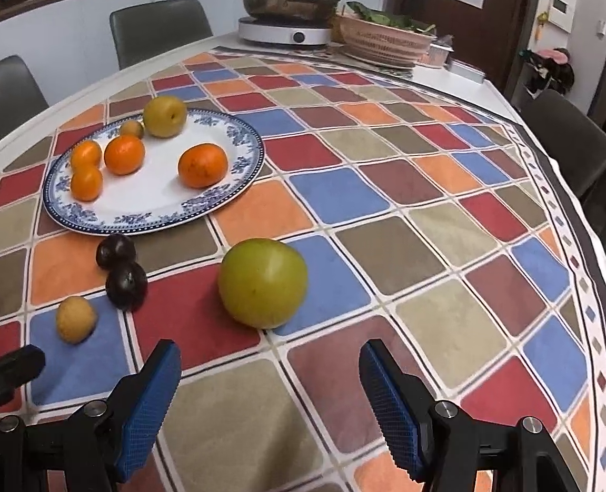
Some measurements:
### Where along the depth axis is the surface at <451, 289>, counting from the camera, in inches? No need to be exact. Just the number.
9

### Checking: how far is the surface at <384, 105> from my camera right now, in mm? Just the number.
465

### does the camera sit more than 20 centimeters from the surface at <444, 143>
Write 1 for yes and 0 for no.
1

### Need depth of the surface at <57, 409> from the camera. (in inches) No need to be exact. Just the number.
5

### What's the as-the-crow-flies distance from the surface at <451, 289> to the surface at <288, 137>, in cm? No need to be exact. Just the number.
23

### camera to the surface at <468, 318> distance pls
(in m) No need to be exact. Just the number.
0.21

